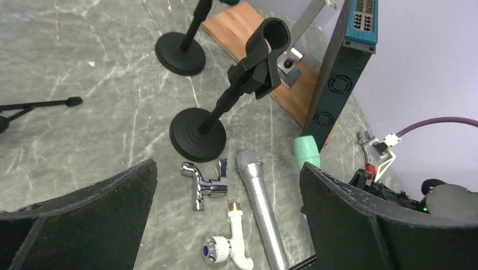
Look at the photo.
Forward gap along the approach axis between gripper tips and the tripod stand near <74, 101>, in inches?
around 8 inches
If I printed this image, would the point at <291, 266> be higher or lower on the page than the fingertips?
lower
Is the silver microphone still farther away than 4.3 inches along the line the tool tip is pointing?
yes
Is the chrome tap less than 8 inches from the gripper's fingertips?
no
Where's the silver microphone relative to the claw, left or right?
right
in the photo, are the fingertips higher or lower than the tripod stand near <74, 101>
lower
